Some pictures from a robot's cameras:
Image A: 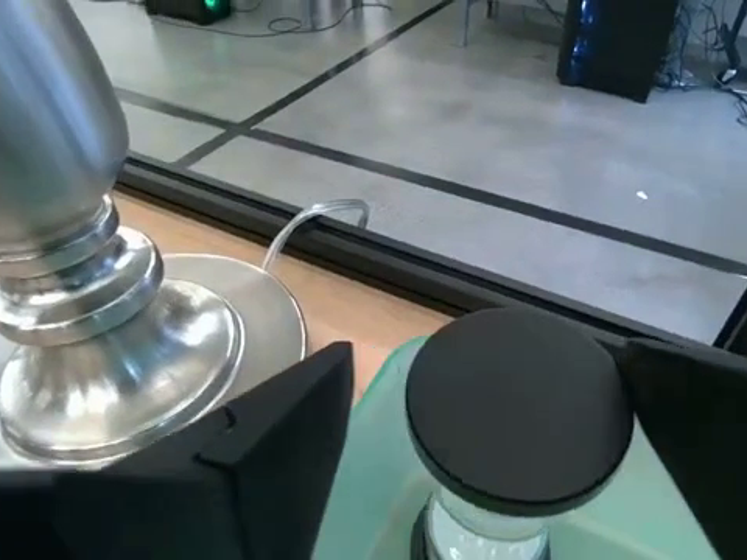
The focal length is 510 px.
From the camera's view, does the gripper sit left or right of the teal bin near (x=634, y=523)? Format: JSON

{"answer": "left"}

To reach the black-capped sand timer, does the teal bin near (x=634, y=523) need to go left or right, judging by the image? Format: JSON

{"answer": "left"}

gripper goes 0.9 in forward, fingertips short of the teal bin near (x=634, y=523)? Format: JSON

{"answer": true}

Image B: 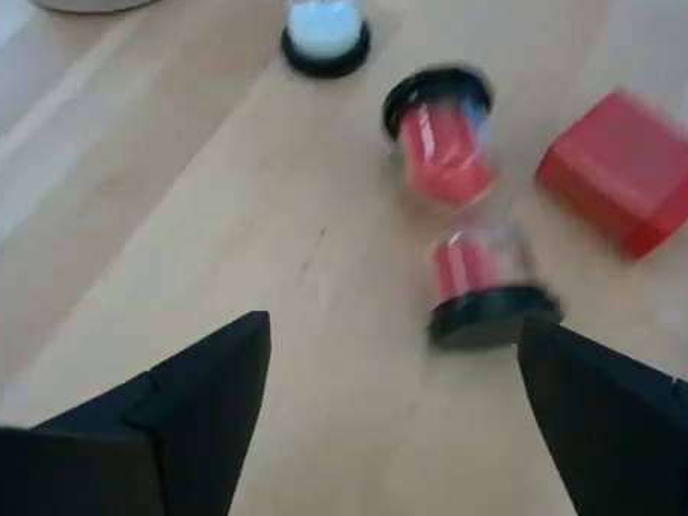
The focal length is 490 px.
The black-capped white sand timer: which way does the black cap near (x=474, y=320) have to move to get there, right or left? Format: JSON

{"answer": "left"}

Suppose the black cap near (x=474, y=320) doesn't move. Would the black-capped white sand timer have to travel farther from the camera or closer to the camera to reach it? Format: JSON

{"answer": "closer"}

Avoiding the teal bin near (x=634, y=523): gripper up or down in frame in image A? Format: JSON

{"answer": "up"}

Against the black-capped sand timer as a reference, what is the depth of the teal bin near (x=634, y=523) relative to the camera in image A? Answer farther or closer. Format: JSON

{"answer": "farther"}

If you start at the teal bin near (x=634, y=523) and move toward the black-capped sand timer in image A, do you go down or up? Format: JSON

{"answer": "up"}

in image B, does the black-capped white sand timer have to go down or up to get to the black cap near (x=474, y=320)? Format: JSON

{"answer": "down"}

